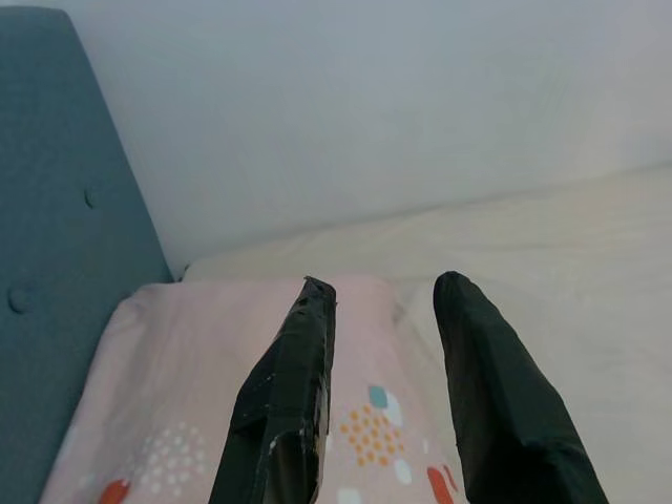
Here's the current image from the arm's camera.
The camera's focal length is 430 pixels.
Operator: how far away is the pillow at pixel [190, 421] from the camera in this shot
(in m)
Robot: 0.37 metres
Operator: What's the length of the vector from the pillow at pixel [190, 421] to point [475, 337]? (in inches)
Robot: 14 inches
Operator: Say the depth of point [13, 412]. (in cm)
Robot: 32 centimetres
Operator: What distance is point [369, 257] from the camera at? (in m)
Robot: 0.81 metres
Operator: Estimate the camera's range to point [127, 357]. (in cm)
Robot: 44 centimetres
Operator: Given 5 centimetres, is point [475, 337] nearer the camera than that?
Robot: No
